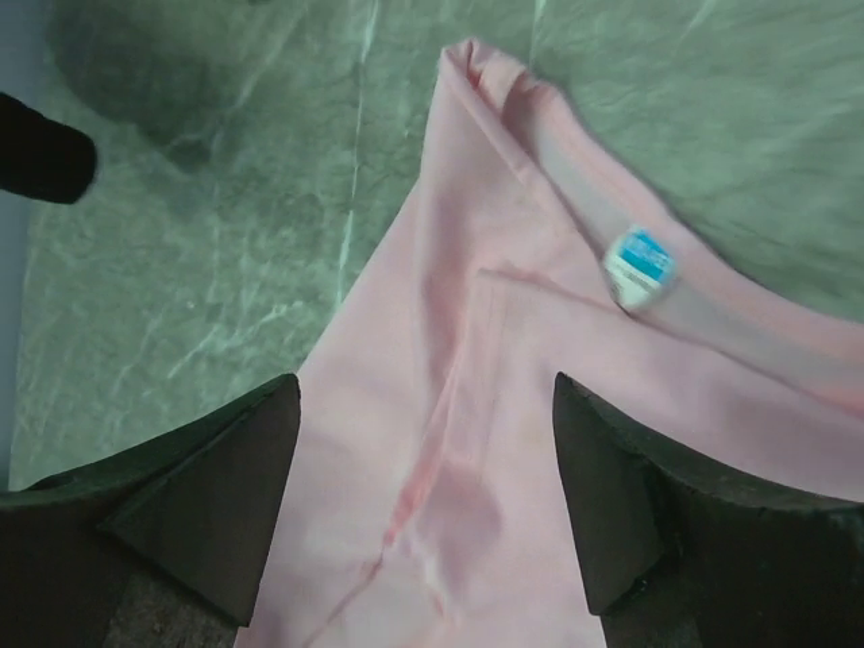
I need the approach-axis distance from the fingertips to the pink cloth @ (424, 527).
0.9 cm
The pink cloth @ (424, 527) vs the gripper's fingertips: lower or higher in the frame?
lower
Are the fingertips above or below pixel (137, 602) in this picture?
above
